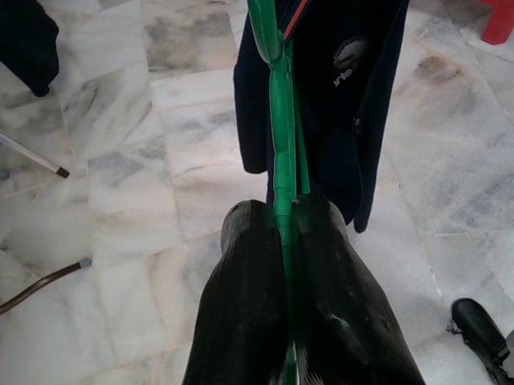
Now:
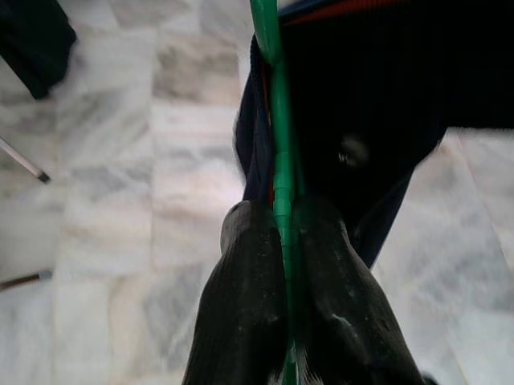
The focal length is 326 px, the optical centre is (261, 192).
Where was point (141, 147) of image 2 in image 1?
[149, 126]
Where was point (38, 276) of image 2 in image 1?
[79, 265]
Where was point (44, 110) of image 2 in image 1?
[47, 106]
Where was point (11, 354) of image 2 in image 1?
[73, 337]
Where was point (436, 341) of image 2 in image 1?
[474, 265]
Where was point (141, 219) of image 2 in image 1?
[163, 196]
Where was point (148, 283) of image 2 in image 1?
[183, 255]
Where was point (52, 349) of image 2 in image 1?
[107, 328]
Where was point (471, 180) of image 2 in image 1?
[493, 99]
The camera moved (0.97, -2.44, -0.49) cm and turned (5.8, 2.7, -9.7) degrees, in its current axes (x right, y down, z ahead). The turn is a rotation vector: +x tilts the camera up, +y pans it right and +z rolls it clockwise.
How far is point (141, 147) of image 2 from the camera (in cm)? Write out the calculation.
Same point in image 1: (149, 126)
Lens distortion: small
Corrected for the turn = (149, 126) rotated by (-5.8, -2.7, 9.7) degrees = (144, 140)
Shift in y = 140 - 147 = -7 px, too small to triangulate
Depth ~ 101.1 cm
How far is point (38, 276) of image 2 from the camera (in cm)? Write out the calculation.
Same point in image 1: (79, 265)
Lens distortion: small
Corrected for the turn = (79, 265) rotated by (-5.8, -2.7, 9.7) degrees = (40, 268)
Shift in y = 268 - 276 = -8 px, too small to triangulate
Depth ~ 84.8 cm
